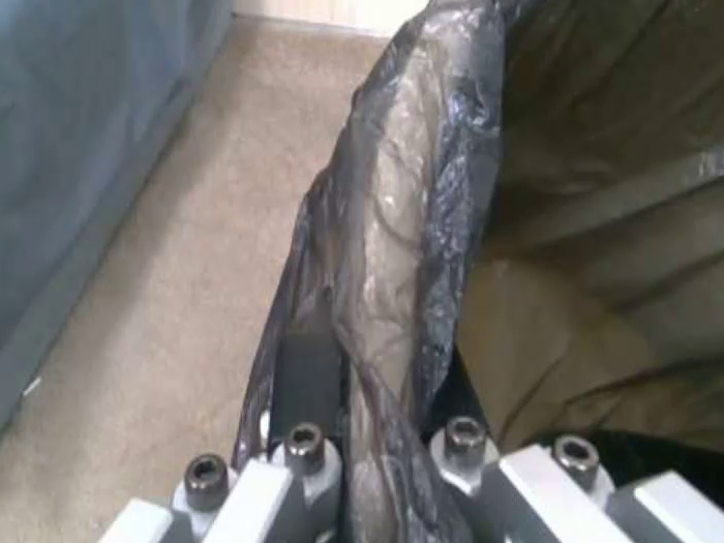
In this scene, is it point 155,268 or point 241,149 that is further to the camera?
point 241,149

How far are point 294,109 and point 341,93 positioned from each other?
0.290 ft

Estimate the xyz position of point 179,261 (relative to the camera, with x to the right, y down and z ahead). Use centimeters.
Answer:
(-24.6, -1.0, 66.7)

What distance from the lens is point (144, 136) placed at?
2.038 ft

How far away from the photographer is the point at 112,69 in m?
0.541

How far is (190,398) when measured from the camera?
562mm

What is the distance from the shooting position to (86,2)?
0.495m

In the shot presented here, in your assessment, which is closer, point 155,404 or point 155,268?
point 155,404

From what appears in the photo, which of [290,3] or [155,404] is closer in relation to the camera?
[155,404]

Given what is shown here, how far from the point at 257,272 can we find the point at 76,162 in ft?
0.788

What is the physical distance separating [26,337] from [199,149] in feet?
1.162

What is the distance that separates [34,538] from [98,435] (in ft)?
0.315

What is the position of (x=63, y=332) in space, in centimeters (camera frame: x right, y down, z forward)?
(-37.0, 5.6, 59.8)

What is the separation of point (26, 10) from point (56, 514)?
36.4 cm

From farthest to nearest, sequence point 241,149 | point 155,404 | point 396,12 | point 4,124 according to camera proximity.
point 396,12 → point 241,149 → point 155,404 → point 4,124

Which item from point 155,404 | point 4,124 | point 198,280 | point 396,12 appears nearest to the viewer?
point 4,124

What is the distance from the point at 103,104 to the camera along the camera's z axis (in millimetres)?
535

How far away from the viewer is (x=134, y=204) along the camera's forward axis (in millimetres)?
718

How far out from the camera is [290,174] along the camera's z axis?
30.12 inches

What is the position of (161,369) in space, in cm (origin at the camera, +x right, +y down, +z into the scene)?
(-23.7, 8.7, 58.0)

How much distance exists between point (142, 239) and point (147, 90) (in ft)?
0.521

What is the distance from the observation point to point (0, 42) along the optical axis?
40.5cm

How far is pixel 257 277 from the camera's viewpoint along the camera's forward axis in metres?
0.660
